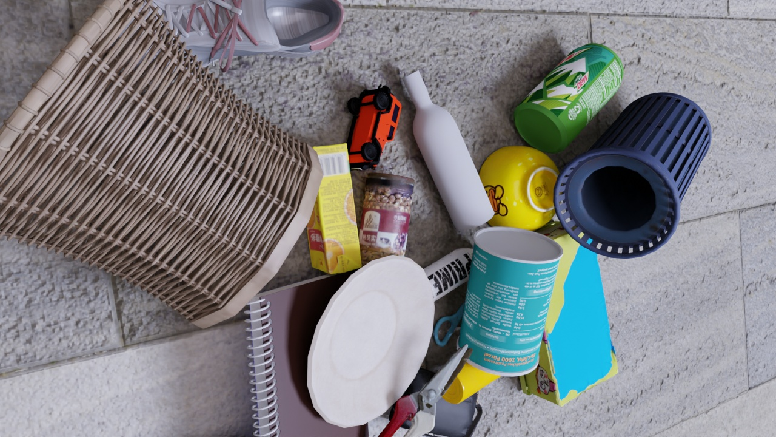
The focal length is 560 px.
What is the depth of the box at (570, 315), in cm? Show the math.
Opposite edges: (562, 227), (542, 398)
Physical span ~ 23.2 cm
Apparent span = sqrt((562 - 542)**2 + (398 - 227)**2) = 172 px
Distance from the camera = focal length * physical span / apparent span = 560 * 23.2 / 172 = 75.5 cm
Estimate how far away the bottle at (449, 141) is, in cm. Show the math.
Opposite edges: (410, 73), (477, 226)
Physical span ~ 20.1 cm
Apparent span = sqrt((477 - 410)**2 + (226 - 73)**2) = 167 px
Distance from the camera = focal length * physical span / apparent span = 560 * 20.1 / 167 = 67.4 cm
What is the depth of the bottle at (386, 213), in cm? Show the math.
Opposite edges: (376, 172), (364, 264)
Physical span ~ 10.5 cm
Apparent span = sqrt((376 - 364)**2 + (264 - 172)**2) = 93 px
Distance from the camera = focal length * physical span / apparent span = 560 * 10.5 / 93 = 63.2 cm
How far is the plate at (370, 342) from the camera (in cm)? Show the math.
Opposite edges: (411, 260), (329, 423)
Physical span ~ 19.7 cm
Apparent span = sqrt((411 - 329)**2 + (423 - 260)**2) = 182 px
Distance from the camera = focal length * physical span / apparent span = 560 * 19.7 / 182 = 60.6 cm
